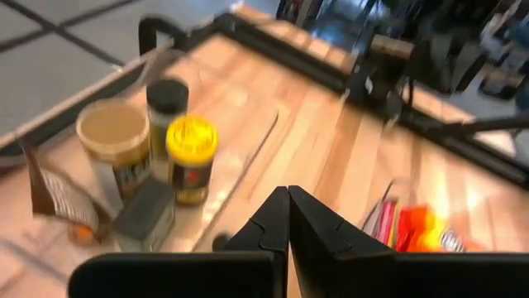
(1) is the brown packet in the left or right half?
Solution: Left
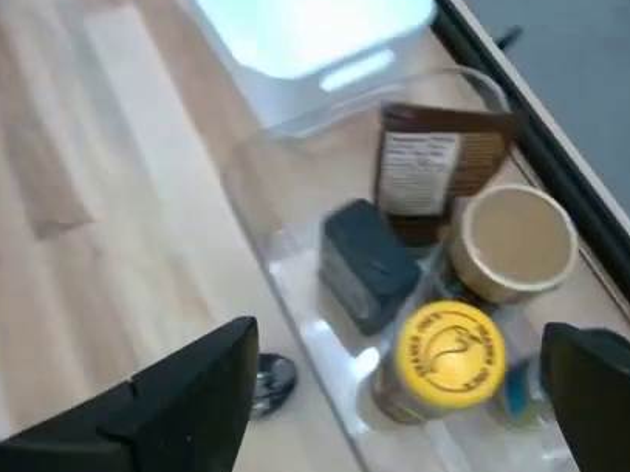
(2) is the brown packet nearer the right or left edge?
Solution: Right
